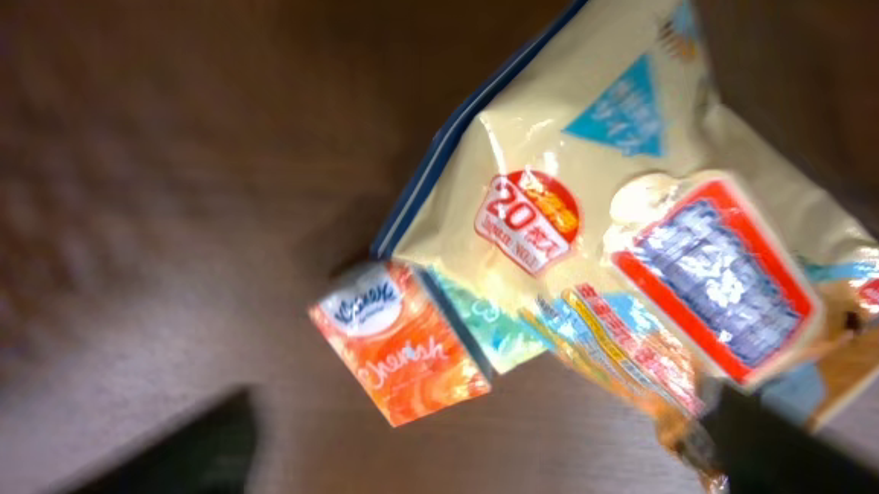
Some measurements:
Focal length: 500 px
Is the packet @ (381, 317) more than 200mm wide, edge to edge? Return a boolean. False
Along the viewing direction, how far away is the packet @ (381, 317)? Use a full sentence. From the viewpoint of this photo, the packet @ (381, 317) is 206mm away.
